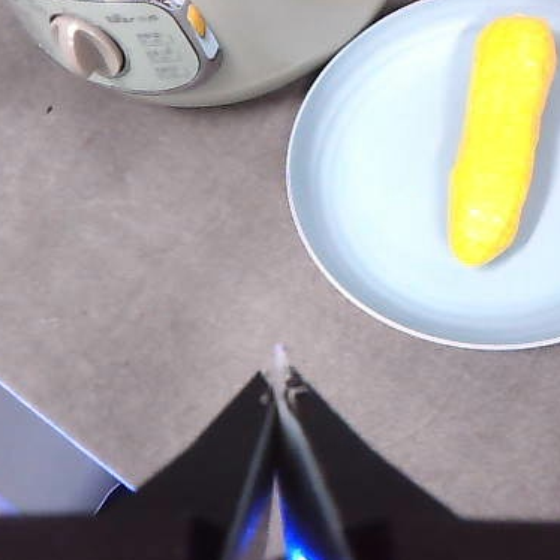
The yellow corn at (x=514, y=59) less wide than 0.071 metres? yep
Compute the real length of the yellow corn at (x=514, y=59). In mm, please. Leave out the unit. 127
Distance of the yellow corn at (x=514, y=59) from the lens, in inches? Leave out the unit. 12.9
